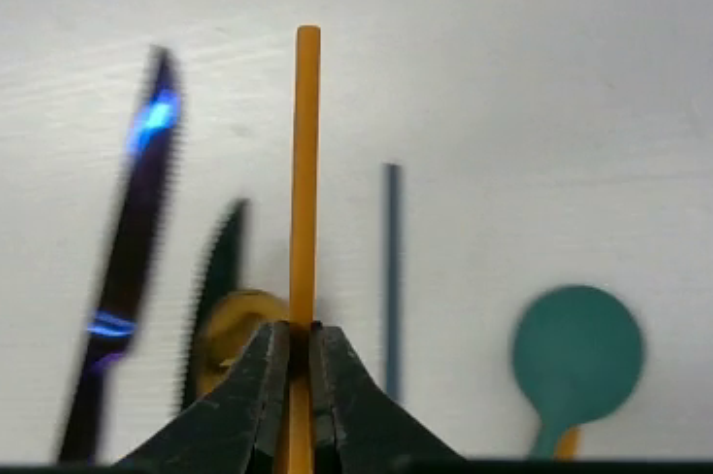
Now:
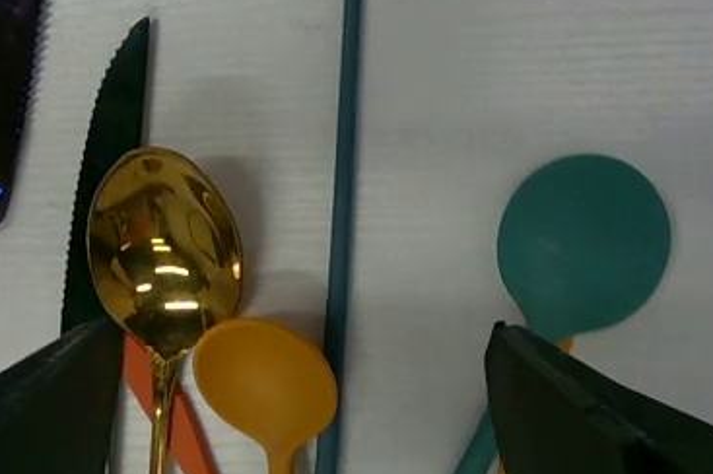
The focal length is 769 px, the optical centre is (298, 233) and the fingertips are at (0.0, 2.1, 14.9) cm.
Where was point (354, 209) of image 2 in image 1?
[400, 333]
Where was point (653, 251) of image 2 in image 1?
[631, 356]
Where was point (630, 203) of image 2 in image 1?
[609, 319]
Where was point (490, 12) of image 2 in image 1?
[492, 184]
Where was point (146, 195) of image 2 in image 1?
[245, 323]
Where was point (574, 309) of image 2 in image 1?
[575, 404]
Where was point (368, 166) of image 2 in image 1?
[408, 299]
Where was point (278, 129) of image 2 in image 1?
[339, 275]
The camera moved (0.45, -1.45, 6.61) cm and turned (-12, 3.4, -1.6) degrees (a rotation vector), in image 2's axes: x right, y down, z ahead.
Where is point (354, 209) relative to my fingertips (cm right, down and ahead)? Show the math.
Same point in image 1: (400, 333)
Lens distortion: small
With the camera's turn undone = (400, 333) rotated by (12, -3.4, 1.6) degrees = (353, 173)
Parallax in y = 173 − 209 = -36 px
Pixels from centre = 173 − 233 = -60 px
Depth = (focal length × move down − pixels from centre × move ahead) ÷ parallax = (769 × (-1.45) − (-60) × 6.61) ÷ (-36) = (-1115.05 − (-396.6)) ÷ (-36) = -718.45 ÷ (-36) = 20.0 cm
Right of the camera = (x − centre x) × depth ÷ focal length = (354 − 298) × 20.0 ÷ 769 = 1.5 cm
Down from the camera = (y − centre y) × depth ÷ focal length = (209 − 233) × 20.0 ÷ 769 = -0.6 cm
From the fingertips = (right, down, depth) − fingertips = (1.5, -0.6, 20.0) − (0.0, 2.1, 14.9) = (1.5, -2.7, 5.1) cm
Would the fingertips close on that exact spot? no
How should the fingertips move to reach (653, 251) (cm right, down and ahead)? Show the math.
Same point in image 1: (631, 356)
Lens distortion: small
With the camera's turn undone = (631, 356) rotated by (12, -3.4, 1.6) degrees = (573, 201)
Parallax in x = 573 − 653 = -80 px
Pixels from centre = 573 − 298 = 275 px
Depth = (focal length × move right − pixels from centre × move ahead) ÷ parallax = (769 × 0.45 − 275 × 6.61) ÷ (-80) = (346.05 − 1817.75) ÷ (-80) = -1471.7 ÷ (-80) = 18.4 cm
Right of the camera = (x − centre x) × depth ÷ focal length = (653 − 298) × 18.4 ÷ 769 = 8.5 cm
Down from the camera = (y − centre y) × depth ÷ focal length = (251 − 233) × 18.4 ÷ 769 = 0.4 cm
From the fingertips = (right, down, depth) − fingertips = (8.5, 0.4, 18.4) − (0.0, 2.1, 14.9) = (8.5, -1.7, 3.5) cm
Would the fingertips close on that exact spot? no
